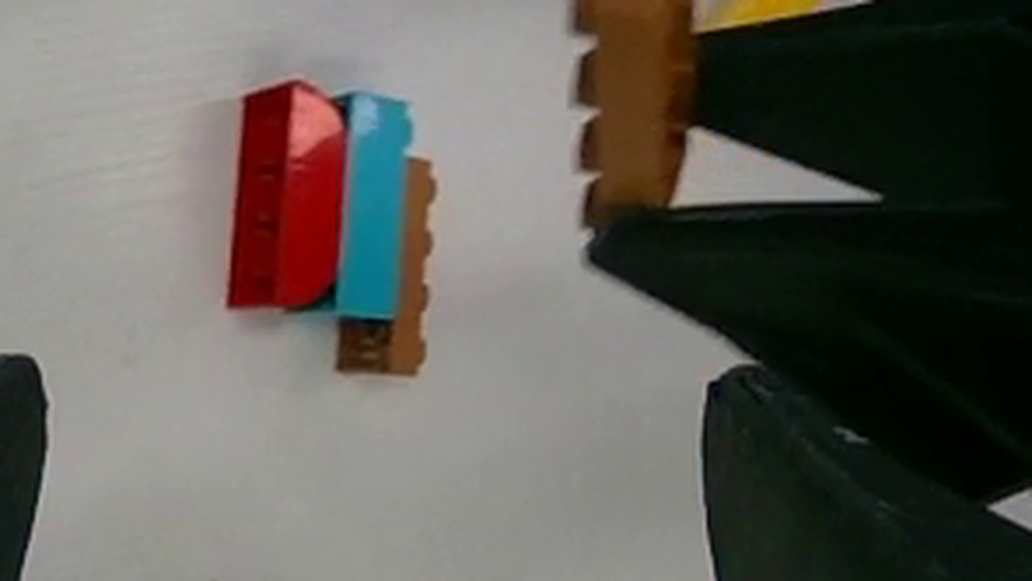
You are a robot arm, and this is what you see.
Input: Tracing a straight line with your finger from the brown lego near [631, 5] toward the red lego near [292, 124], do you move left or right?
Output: left
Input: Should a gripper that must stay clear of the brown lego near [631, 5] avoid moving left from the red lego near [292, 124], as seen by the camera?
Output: no
